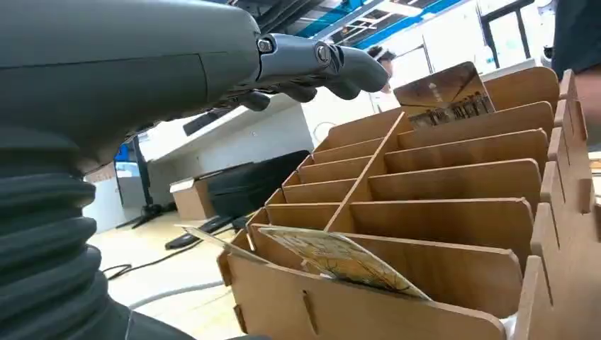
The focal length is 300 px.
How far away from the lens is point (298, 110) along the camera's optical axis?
2.266 feet

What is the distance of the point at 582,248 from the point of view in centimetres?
14.1

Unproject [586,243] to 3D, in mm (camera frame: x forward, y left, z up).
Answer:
(147, -137, -35)

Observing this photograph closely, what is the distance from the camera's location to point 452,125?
0.193m

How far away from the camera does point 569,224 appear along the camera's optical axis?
0.417ft

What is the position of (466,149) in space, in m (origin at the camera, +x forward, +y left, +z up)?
(0.168, -0.090, 0.013)

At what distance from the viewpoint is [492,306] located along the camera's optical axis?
4.37 inches

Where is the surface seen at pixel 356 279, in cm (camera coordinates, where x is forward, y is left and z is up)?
(13.3, -2.3, -4.7)

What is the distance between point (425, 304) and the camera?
0.107 meters

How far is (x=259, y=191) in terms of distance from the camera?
63.8 centimetres

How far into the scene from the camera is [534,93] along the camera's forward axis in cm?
17.7

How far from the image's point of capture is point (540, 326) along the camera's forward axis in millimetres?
91
